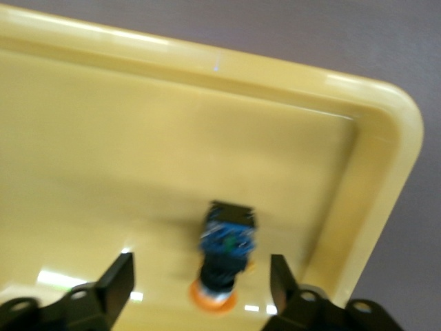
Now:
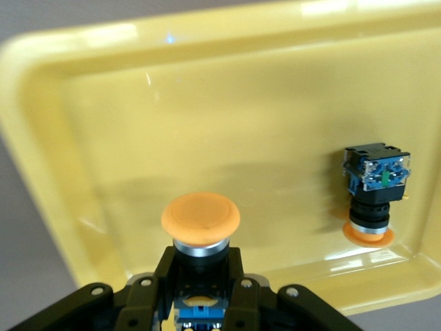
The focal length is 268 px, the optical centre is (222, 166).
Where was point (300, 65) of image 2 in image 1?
[172, 102]
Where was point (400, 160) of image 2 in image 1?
[248, 231]
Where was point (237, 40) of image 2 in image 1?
[92, 55]
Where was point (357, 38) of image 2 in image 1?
[235, 94]
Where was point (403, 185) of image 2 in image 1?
[245, 258]
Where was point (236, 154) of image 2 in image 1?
[95, 168]
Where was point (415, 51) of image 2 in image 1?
[296, 127]
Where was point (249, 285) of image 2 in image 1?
on the gripper
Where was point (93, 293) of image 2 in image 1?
on the gripper
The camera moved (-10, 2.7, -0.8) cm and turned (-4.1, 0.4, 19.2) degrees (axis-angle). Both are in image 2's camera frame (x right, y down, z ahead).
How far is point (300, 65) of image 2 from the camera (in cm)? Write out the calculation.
In image 1: (172, 102)
Lens distortion: small
Without the rotation = (172, 102) rotated by (4.1, -0.4, -19.2) degrees = (147, 102)
Parallax in x = 147 - 300 = -153 px
Pixels from centre = 147 - 222 = -75 px
Depth = (focal length * move right - pixels from centre * move ahead) / parallax = (268 * (-10) - (-75) * (-0.8)) / (-153) = (-2680 - 60) / (-153) = -2740 / (-153) = 17.9 cm
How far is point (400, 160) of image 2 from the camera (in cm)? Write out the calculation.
In image 1: (248, 231)
Lens distortion: small
Without the rotation = (248, 231) rotated by (4.1, -0.4, -19.2) degrees = (262, 200)
Parallax in x = 262 - 400 = -138 px
Pixels from centre = 262 - 222 = 40 px
Depth = (focal length * move right - pixels from centre * move ahead) / parallax = (268 * (-10) - 40 * (-0.8)) / (-138) = (-2680 - (-32)) / (-138) = -2648 / (-138) = 19.2 cm
